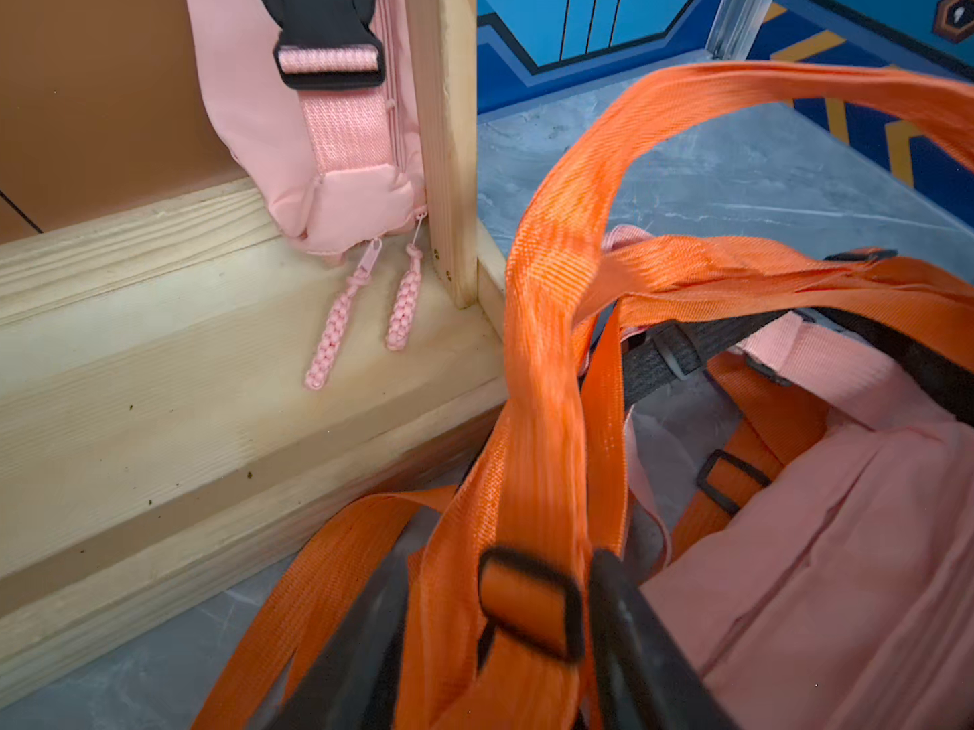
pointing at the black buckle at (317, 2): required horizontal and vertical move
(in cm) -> left 6.9 cm; up 11.2 cm
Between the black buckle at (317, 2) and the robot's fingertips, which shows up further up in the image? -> the black buckle at (317, 2)
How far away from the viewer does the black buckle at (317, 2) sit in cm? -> 16.8 cm
